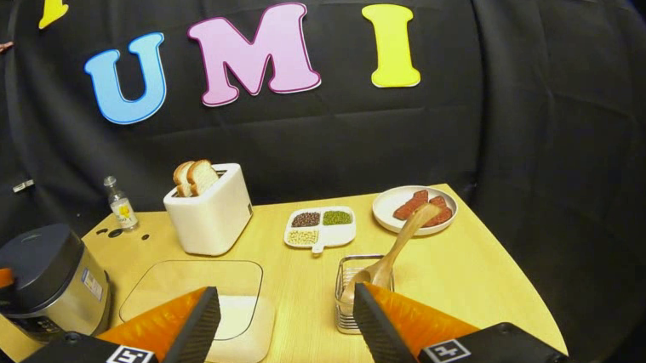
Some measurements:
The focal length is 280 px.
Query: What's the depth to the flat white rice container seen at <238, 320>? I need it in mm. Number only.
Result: 382
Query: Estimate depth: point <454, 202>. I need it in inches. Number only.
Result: 24.1
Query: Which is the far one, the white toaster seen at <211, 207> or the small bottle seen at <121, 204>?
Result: small bottle
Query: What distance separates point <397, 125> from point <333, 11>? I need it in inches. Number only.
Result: 18.4
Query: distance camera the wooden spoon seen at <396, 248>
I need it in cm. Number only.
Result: 35.2
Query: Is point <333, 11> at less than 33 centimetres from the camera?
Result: no
